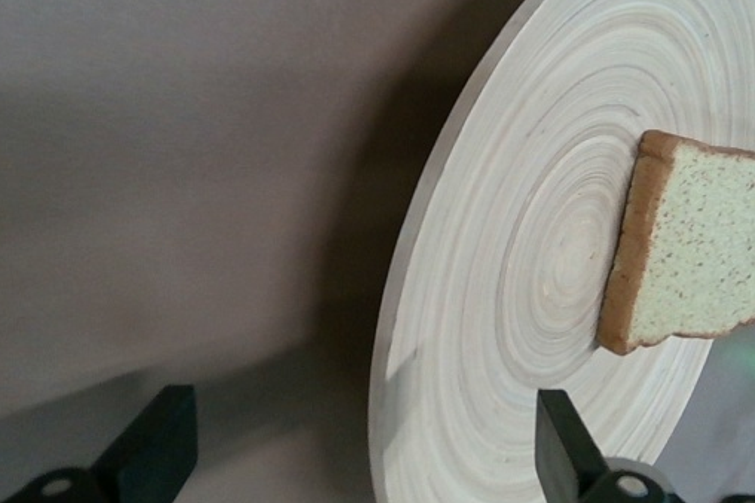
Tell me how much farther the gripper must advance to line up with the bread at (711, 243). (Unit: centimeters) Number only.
15.0
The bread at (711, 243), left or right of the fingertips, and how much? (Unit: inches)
right 7.0
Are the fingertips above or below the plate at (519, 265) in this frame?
below
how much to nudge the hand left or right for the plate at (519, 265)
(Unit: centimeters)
right 5.9
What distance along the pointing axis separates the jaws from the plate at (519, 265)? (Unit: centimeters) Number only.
8.1
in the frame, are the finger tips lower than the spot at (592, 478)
no
